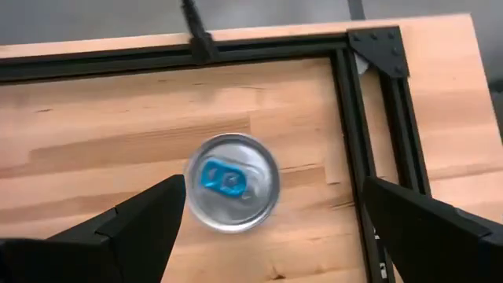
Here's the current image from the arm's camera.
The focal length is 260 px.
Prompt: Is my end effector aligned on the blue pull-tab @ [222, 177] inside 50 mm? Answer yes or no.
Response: yes

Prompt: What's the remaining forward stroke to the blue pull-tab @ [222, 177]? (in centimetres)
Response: approximately 2.4 cm

